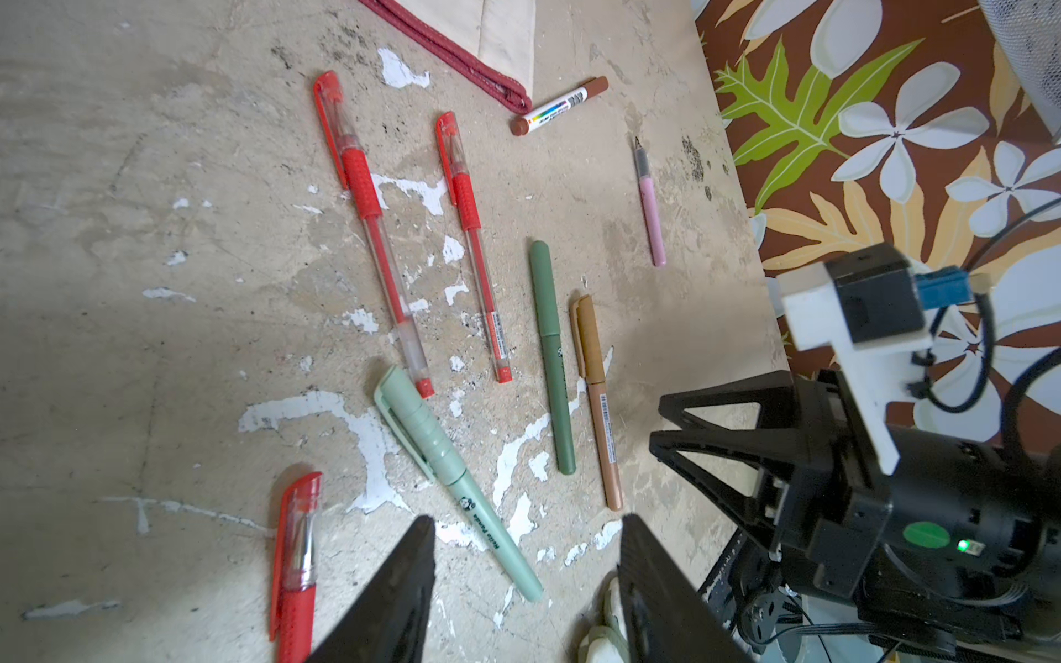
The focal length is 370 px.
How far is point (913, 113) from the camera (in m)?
0.47
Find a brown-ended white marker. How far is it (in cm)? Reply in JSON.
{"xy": [547, 111], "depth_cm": 26.8}
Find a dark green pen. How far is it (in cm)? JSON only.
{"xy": [539, 250], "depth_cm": 23.6}
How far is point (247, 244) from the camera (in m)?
0.14
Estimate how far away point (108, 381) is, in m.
0.12
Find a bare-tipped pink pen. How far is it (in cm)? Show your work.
Location: (650, 208)
Opposite edges: (639, 140), (659, 266)
Apparent size = √((659 − 639)² + (266 − 140)²) = 128 px
Real size ≈ 11.7 cm
Distance from the camera = focal length × real size ÷ apparent size = 370 × 11.7 ÷ 128 = 33.8 cm
